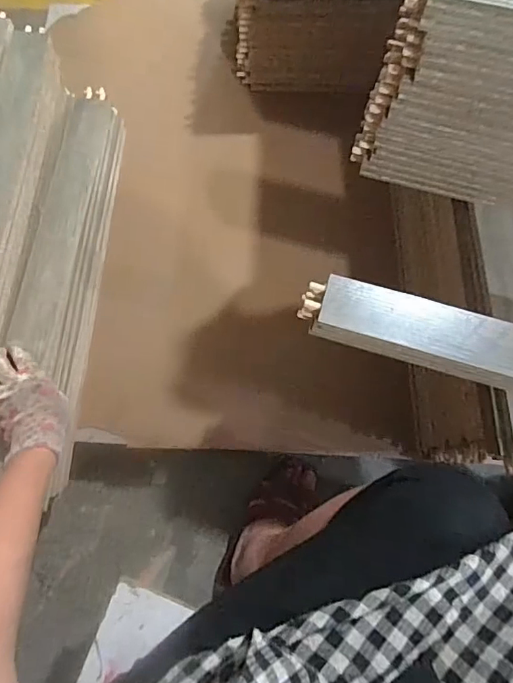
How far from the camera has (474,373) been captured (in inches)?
20.19

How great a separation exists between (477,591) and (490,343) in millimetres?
231

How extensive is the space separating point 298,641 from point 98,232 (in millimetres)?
630

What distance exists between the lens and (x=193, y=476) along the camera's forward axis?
0.878 metres

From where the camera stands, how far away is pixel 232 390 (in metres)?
0.809

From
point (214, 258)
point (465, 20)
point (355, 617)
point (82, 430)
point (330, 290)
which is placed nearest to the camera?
point (465, 20)

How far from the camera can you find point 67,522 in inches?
33.25

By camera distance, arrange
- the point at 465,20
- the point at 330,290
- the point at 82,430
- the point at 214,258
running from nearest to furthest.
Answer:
the point at 465,20, the point at 330,290, the point at 82,430, the point at 214,258

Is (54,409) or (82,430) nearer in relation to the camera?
(54,409)

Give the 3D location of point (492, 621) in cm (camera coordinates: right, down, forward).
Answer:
(20.8, 24.5, 45.6)

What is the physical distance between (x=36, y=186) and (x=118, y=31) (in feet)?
1.591

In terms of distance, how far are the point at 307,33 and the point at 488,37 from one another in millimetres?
524

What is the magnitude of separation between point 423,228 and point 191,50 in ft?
1.957

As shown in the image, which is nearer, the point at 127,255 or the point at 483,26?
the point at 483,26

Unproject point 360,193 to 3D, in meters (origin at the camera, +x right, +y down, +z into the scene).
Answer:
(0.180, -0.266, 0.832)

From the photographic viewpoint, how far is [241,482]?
88.0 centimetres

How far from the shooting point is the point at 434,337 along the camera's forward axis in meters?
0.507

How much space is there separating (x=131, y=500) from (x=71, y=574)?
0.153 metres

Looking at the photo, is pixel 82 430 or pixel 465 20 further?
pixel 82 430

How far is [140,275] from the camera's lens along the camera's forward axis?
0.802 metres

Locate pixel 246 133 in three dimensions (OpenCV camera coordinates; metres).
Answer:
(-0.022, -0.403, 0.880)

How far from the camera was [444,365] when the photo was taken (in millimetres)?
530

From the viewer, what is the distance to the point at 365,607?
0.422 meters
